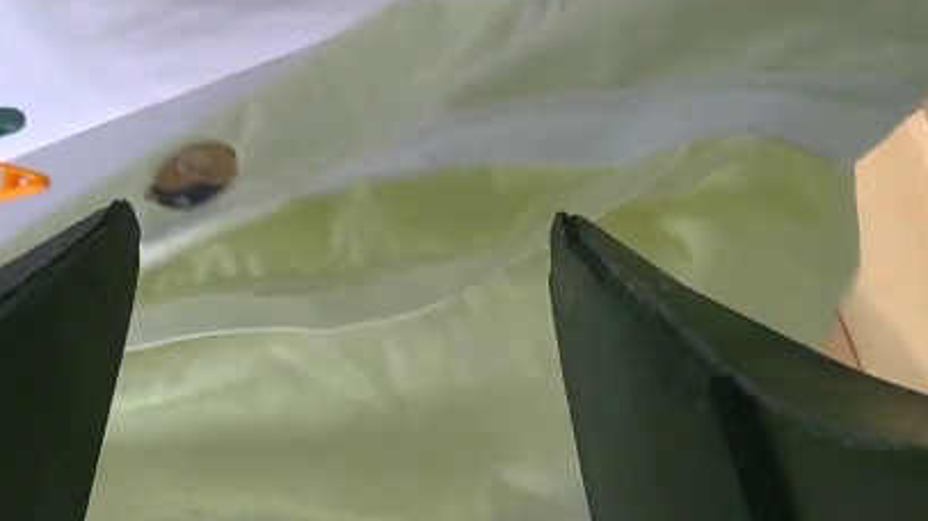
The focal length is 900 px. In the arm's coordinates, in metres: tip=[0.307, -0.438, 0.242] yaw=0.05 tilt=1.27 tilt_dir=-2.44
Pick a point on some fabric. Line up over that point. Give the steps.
Fabric: at (307, 314)
Where the gripper would land: right of the picture
Gap right in the picture ≈ 0.013 m (measured in the arm's xy plane; from this camera angle, the point appears left of the landing spot)
Gap up in the picture ≈ -0.025 m
Picture right, in the arm's axes = (cos(yaw), sin(yaw)) = (cos(0.05), sin(0.05)) = (0.999, 0.050)
Picture up, in the arm's axes = (-sin(yaw), cos(yaw)) = (-0.050, 0.999)
Move = gap right × picture right + gap up × picture up = 0.013 × (0.999, 0.050) + (-0.025) × (-0.050, 0.999) = (0.014, -0.024) m
New position = tip + move = (0.307, -0.438) + (0.014, -0.024) = (0.321, -0.462) m
Distance to move = √(0.014² + (-0.024)²) = 0.028 m
Lined up before moving (within 0.02 m)? 0.028 ≥ 0.02, so no
